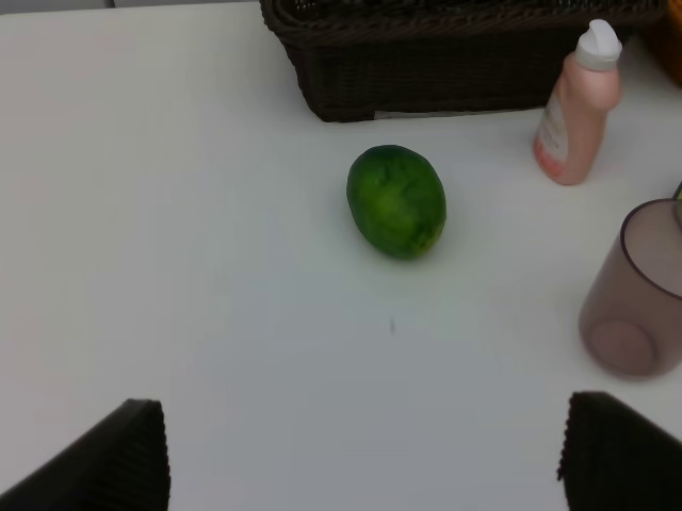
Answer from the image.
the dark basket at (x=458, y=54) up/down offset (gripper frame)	up by 0.027 m
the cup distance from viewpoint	0.337 m
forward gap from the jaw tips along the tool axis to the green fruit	0.298 m
